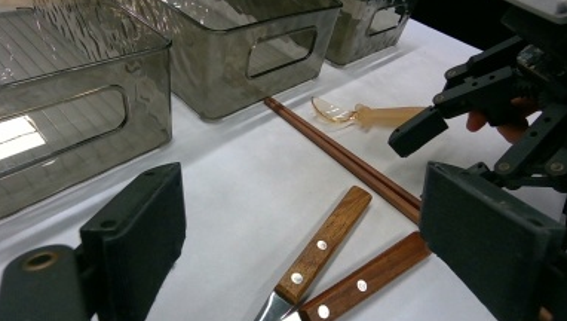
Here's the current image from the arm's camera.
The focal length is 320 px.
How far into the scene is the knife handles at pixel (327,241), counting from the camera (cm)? Approx. 18.7 centimeters.
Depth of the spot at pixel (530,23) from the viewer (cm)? Approx. 17.8 centimeters.
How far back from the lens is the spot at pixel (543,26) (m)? Approx. 0.173 meters.
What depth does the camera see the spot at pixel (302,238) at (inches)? Approx. 7.8 inches.
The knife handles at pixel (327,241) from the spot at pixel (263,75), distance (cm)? Approx. 15.0 centimeters.
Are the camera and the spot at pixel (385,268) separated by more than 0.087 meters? Yep.
